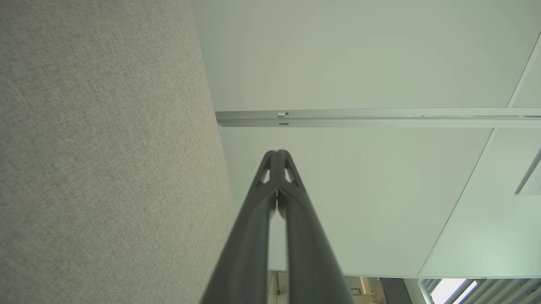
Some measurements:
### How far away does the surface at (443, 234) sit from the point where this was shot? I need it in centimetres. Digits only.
85.4

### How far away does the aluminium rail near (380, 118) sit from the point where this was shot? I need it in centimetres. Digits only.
63.5

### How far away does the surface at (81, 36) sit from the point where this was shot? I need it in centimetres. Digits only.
14.2

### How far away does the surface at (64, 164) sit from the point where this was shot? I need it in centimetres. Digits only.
13.4

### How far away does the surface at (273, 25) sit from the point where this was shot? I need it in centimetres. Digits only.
53.1

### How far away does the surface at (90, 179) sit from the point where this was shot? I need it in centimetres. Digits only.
15.2

